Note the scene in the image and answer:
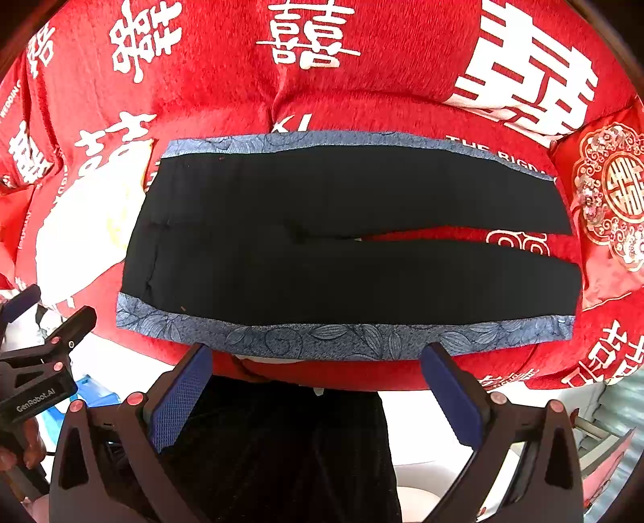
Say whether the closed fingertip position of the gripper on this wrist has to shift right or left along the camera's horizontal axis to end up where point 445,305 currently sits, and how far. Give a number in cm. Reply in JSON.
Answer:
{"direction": "right", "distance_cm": 17.2}

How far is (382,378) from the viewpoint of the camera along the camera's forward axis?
0.339 metres

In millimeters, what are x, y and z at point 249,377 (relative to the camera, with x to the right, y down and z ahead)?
(-114, 176, 390)

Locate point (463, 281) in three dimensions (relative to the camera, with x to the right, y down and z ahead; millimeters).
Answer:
(204, 9, 302)

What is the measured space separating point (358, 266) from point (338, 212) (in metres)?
0.083

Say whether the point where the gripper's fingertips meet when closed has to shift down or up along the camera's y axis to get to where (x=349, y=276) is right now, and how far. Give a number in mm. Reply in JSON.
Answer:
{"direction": "up", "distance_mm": 34}

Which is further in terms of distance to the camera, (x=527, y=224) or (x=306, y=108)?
(x=306, y=108)

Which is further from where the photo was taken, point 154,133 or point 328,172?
point 154,133

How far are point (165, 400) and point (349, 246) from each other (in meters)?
0.285

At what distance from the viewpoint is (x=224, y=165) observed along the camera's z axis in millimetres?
374

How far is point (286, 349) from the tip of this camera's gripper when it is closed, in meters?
0.208

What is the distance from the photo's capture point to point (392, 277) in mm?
310

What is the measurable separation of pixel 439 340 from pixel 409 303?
69 millimetres

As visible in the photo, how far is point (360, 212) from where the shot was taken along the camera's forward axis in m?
0.335

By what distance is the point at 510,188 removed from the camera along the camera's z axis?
1.059ft

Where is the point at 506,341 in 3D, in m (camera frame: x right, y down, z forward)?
(0.293, 0.103, 0.291)

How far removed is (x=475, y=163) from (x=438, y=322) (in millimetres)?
282

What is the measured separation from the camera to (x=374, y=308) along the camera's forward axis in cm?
30.9

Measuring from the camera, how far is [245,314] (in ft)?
1.049

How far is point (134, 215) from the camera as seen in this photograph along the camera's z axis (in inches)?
14.23

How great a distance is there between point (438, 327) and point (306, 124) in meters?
0.403

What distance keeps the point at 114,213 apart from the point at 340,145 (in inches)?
17.65

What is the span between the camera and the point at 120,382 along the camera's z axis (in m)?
0.853

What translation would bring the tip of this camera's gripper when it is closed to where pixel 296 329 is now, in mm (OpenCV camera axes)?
(-26, 35, 186)
